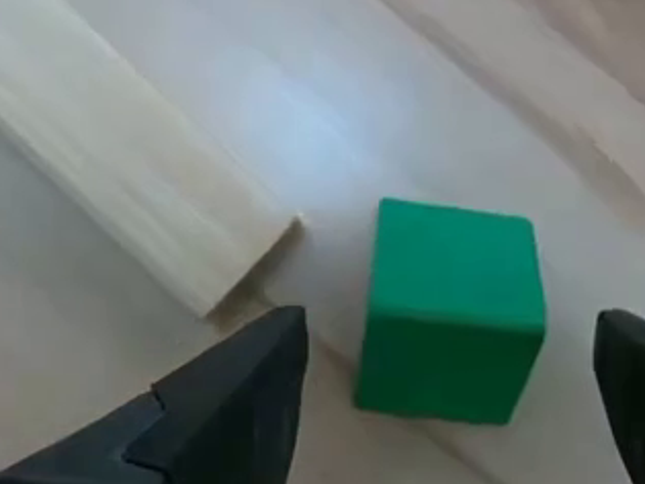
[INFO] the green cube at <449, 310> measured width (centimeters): 3.0
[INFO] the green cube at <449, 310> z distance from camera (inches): 4.3
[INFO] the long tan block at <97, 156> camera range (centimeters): 12.2
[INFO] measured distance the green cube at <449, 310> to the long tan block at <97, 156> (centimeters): 7.0
